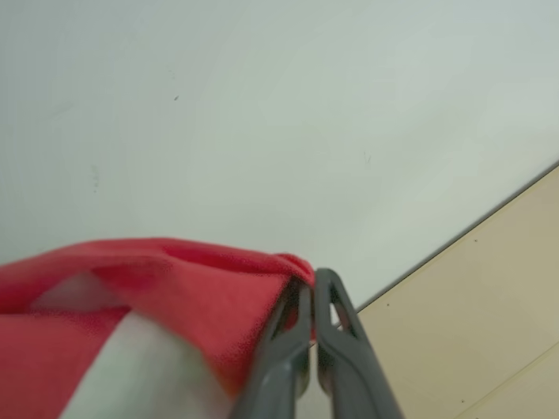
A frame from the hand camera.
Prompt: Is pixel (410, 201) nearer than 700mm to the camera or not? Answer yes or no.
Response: no

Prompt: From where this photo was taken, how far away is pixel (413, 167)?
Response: approx. 1068mm

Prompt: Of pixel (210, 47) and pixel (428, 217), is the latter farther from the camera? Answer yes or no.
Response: yes

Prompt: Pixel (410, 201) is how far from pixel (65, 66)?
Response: approx. 994mm

